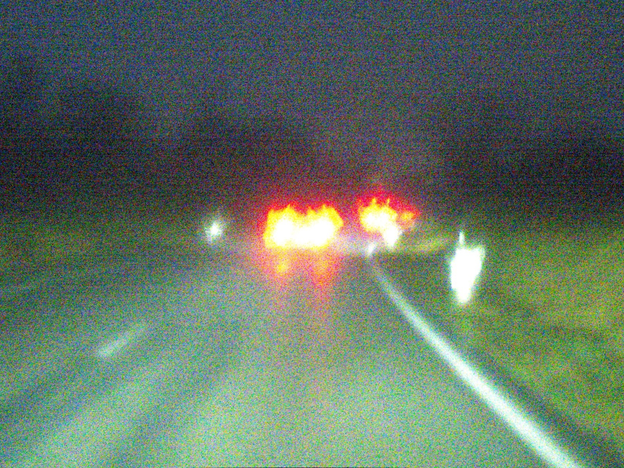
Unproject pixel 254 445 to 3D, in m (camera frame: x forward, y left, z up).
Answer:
(8.83, 0.38, -1.38)

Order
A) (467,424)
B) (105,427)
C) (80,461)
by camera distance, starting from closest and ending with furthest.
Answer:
(80,461)
(105,427)
(467,424)

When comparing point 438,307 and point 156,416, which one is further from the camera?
point 438,307

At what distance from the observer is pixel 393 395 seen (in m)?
11.7

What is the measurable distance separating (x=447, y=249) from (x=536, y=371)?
8.93 metres

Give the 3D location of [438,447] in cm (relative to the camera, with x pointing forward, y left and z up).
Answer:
(894, -85, -142)

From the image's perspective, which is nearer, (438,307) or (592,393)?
(592,393)

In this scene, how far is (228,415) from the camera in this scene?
9.94 meters

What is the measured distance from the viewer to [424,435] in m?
9.52

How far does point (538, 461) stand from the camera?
27.8ft

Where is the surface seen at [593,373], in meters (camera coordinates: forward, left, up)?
(13.04, -2.74, -1.35)

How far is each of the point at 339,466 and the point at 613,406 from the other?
3.31 meters

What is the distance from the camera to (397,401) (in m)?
11.0

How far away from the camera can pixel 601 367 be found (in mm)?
13980

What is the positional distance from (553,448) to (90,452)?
3.05 meters

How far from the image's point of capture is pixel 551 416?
10.2m

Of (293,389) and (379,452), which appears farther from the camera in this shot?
(293,389)

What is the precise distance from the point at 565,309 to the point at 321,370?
414 inches

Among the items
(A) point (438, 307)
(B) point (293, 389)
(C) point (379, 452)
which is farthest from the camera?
(A) point (438, 307)

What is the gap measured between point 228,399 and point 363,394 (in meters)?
1.49

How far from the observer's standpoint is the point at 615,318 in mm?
21276

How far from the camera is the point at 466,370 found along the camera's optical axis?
13.3 meters

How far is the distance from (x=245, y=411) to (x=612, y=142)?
2240 centimetres
